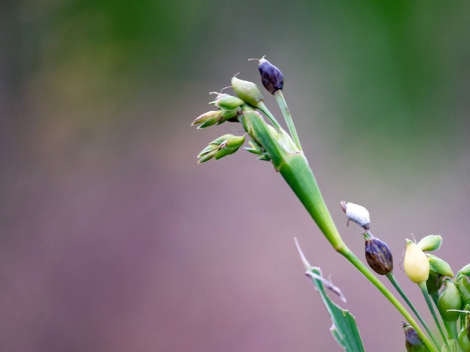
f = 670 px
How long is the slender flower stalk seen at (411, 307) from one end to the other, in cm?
I'd put the slender flower stalk seen at (411, 307) at 2.2 cm.
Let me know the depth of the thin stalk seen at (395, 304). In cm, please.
About 15.1 cm.
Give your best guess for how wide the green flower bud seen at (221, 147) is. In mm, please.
Around 5 mm across.
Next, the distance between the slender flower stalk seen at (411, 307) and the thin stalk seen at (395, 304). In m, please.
Roughly 0.009 m.
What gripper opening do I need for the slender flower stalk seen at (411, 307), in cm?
Around 0.1 cm across.
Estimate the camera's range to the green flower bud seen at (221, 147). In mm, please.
About 163 mm.
